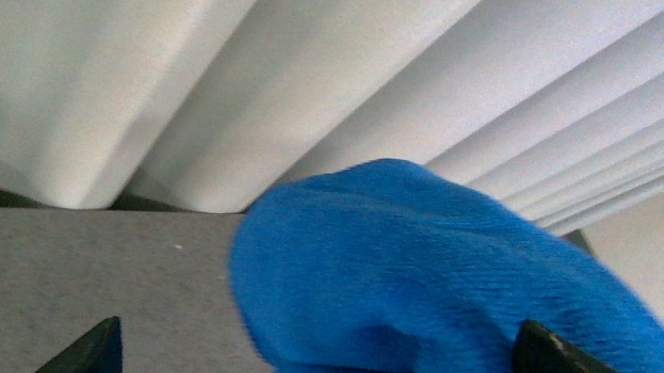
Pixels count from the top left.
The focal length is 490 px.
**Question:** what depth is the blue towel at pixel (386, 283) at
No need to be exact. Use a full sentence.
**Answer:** In this image, the depth of the blue towel is roughly 11 cm.

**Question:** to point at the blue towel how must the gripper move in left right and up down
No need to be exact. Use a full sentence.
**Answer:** Aiming the tool tip at the blue towel without moving forward requires 2 cm right and 0 cm up.

